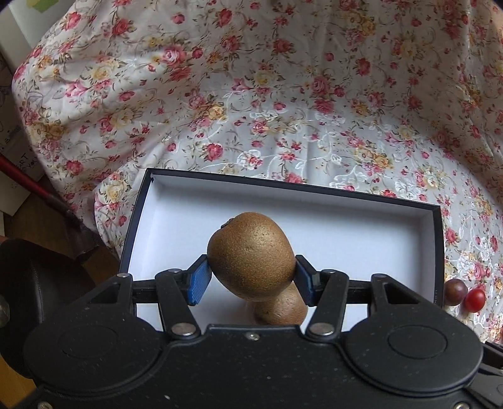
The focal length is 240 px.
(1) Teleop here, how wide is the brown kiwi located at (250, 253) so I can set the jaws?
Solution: 46 millimeters.
